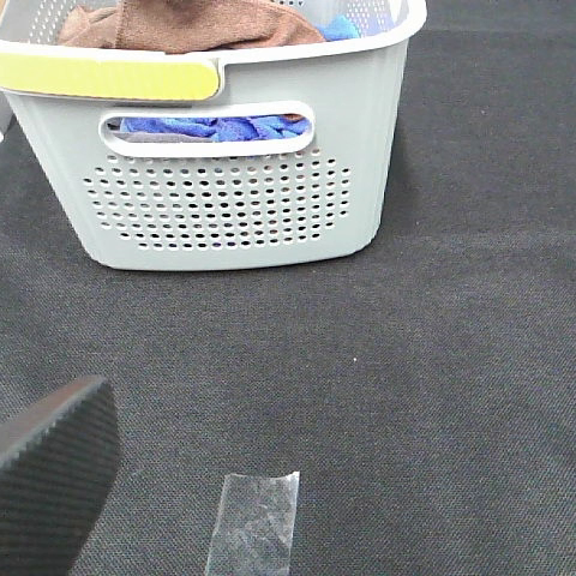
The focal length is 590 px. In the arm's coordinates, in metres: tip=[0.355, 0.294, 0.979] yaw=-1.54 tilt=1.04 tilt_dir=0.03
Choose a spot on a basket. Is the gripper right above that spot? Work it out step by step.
Basket: pixel (237, 204)
Going straight down, the gripper lands: below the image
Gap right in the image: about -0.073 m
Gap up in the image: about 0.232 m
Image right, in the arm's axes = (cos(yaw), sin(yaw)) = (cos(-1.54), sin(-1.54)) = (0.031, -1.000)
Image up, in the arm's axes = (-sin(yaw), cos(yaw)) = (1.000, 0.031)
Move = gap right * image right + gap up * image up = -0.073 * (0.031, -1.000) + 0.232 * (1.000, 0.031) = (0.230, 0.080) m
Target = tip + move = (0.355, 0.294) + (0.230, 0.080) = (0.585, 0.374) m
Distance to move = sqrt(0.230^2 + 0.080^2) = 0.244 m
Lined up (within 0.02 m)? 0.244 >= 0.02, so no
